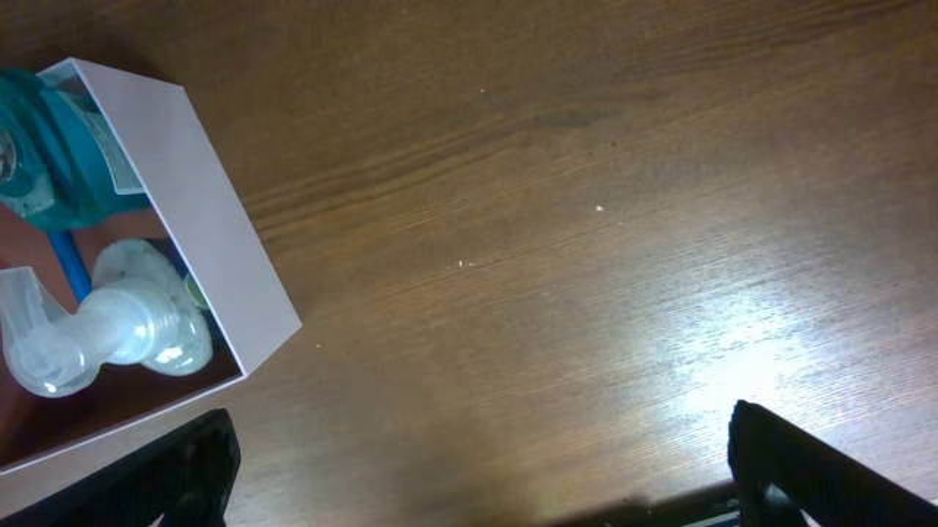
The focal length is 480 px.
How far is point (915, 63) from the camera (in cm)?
31.7
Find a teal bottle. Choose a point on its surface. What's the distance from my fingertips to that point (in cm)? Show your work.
Where the fingertips would meet: pixel (463, 436), depth ≈ 9.5 cm
Teal bottle: pixel (69, 183), depth ≈ 22.4 cm
Ahead = object depth − fingertip depth = 22.4 − 9.5 = 12.9 cm
Right of the fingertips ≈ -18.8 cm
Down from the fingertips ≈ -7.2 cm
Total distance = √(ahead² + right² + down²) = √(12.9² + (-18.8)² + (-7.2)²) = 23.9 cm
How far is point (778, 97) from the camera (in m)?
0.323
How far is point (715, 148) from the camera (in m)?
0.331
